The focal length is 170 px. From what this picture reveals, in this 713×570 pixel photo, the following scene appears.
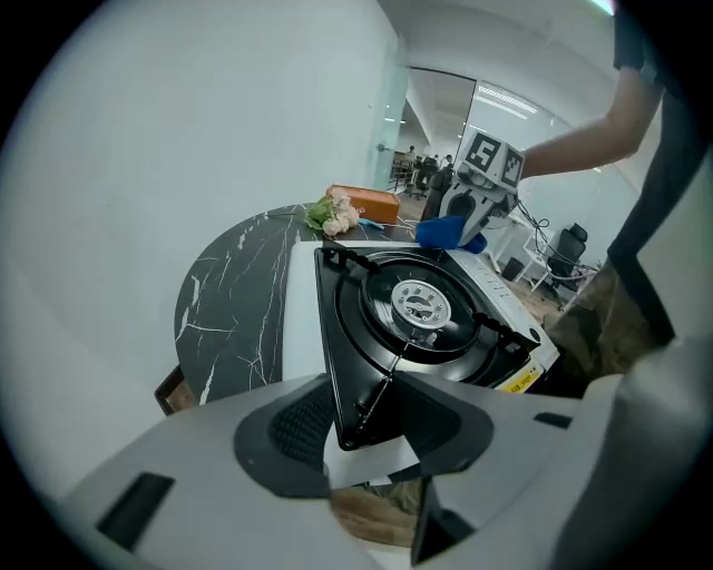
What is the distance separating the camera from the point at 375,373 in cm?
11.0

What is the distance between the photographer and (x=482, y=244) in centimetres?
26.9

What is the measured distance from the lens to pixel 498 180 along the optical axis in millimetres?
176

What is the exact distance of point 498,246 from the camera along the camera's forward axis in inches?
80.48

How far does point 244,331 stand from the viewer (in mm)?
206

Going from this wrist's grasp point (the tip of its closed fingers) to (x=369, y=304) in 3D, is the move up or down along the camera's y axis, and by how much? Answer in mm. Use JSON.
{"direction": "up", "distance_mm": 38}

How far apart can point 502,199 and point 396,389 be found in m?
0.31

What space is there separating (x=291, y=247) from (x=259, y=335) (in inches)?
8.89

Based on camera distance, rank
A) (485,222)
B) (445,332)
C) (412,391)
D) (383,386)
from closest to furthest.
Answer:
(412,391) < (383,386) < (445,332) < (485,222)

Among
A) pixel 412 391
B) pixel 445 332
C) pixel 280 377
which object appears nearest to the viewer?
pixel 412 391

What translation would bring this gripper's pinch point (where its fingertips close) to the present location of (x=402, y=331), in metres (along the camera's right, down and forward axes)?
(0.027, -0.017, 0.020)

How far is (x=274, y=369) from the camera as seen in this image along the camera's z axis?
0.586 ft

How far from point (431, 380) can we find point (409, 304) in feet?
0.25

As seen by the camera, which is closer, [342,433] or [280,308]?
[342,433]

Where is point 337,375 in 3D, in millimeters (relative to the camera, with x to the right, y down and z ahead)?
(-15, 61, 106)

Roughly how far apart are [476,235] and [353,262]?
25.2 cm

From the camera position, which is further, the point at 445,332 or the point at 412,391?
the point at 445,332

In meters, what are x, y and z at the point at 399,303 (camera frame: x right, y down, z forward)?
(0.035, 0.015, 0.144)

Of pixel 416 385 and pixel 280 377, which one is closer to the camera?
pixel 416 385

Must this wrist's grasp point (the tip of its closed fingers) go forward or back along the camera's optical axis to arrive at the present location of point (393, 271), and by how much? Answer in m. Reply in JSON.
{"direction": "forward", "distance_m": 0.063}

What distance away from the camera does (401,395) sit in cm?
8.4

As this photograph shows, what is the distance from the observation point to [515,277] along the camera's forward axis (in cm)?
185.7

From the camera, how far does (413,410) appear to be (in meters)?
0.07

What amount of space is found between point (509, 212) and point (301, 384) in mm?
376

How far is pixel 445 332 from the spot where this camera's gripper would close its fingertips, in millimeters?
73

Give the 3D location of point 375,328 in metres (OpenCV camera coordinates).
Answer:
(0.013, 0.034, 0.130)

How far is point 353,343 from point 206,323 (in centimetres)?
24.1
